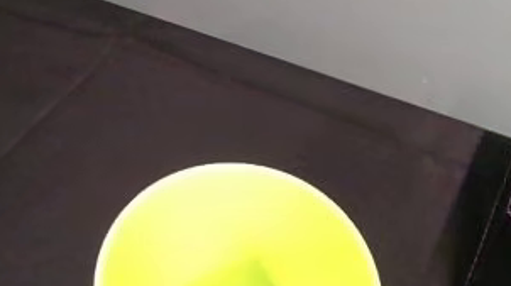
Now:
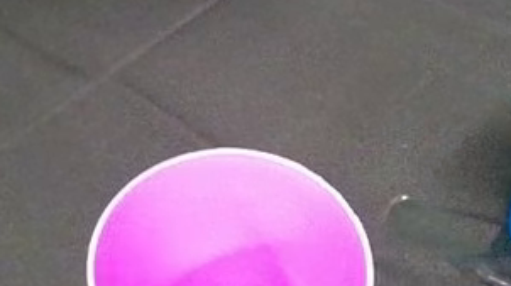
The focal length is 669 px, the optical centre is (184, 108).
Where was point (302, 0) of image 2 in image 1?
out of view
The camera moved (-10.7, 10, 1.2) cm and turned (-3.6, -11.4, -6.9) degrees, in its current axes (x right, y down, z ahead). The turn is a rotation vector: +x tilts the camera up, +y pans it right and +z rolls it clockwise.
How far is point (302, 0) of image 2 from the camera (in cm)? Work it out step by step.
Same point in image 1: out of view, so can't triangulate
Depth ≈ 35.4 cm
